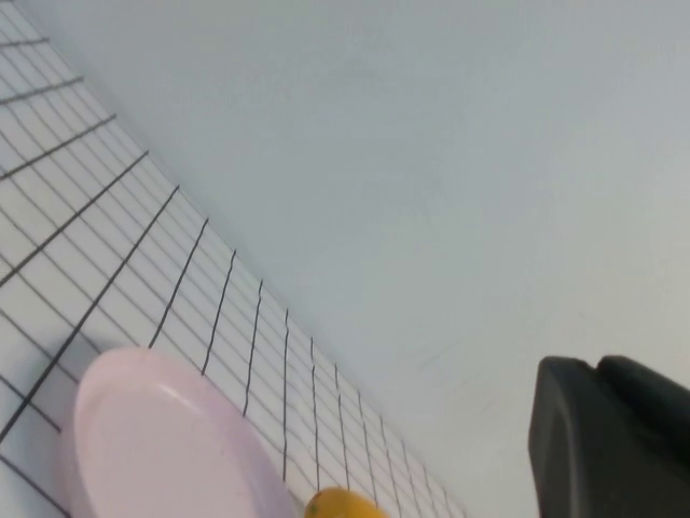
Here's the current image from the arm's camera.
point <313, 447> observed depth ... 56.4 cm.
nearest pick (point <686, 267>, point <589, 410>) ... Point <589, 410>.
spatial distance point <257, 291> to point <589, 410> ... 66.0 cm.
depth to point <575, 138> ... 69.7 cm.
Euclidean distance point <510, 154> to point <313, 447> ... 36.8 cm.
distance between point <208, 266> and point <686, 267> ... 54.5 cm.
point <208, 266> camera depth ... 67.0 cm.
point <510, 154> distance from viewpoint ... 69.6 cm.
